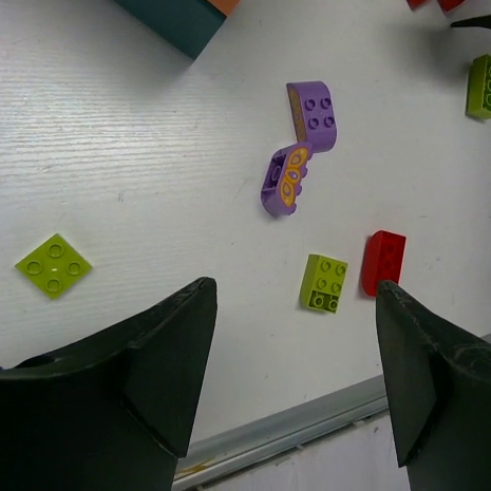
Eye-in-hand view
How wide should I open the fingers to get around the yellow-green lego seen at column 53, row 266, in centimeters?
Best guess: 3.1 centimeters.

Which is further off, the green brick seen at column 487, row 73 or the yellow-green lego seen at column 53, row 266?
The green brick is more distant.

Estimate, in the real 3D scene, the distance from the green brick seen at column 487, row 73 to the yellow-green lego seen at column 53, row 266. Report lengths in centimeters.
Straight line: 46.5 centimeters.

